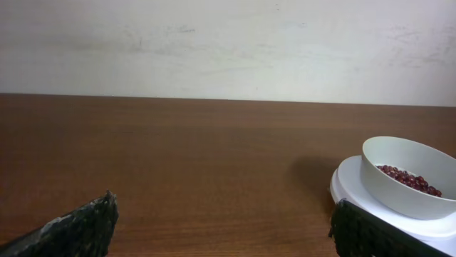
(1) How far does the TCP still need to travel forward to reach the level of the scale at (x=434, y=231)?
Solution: About 108 mm along the axis.
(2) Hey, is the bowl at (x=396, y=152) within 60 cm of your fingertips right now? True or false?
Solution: true
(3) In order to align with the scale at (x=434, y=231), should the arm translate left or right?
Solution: Going by the photo, right.
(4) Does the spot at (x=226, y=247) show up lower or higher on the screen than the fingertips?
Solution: The spot at (x=226, y=247) is lower in the photo.
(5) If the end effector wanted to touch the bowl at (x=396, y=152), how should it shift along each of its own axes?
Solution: Move 243 mm right, 104 mm down and 212 mm forward.
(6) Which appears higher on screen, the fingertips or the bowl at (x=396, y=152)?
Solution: The bowl at (x=396, y=152) is higher in the camera image.
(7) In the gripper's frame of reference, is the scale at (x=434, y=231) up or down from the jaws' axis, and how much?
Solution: Go 142 mm down.
